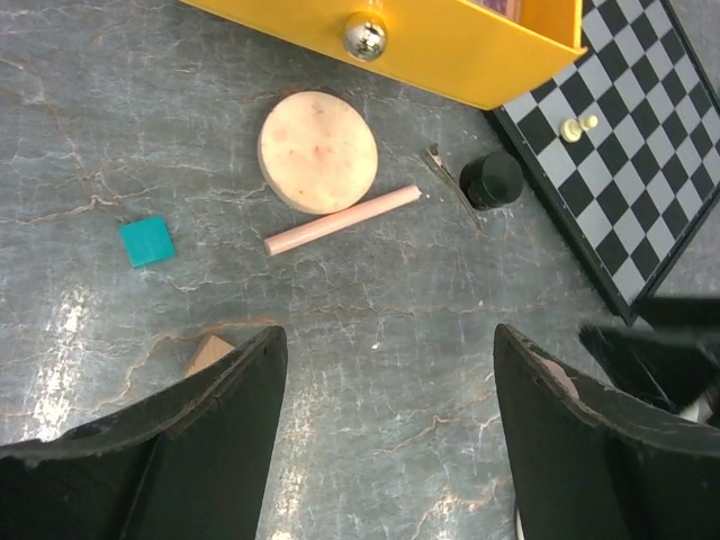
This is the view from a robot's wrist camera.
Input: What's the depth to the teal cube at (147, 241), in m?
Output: 0.287
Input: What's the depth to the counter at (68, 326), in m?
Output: 0.287
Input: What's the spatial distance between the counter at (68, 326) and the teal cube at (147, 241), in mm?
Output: 70
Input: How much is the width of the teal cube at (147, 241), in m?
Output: 0.026
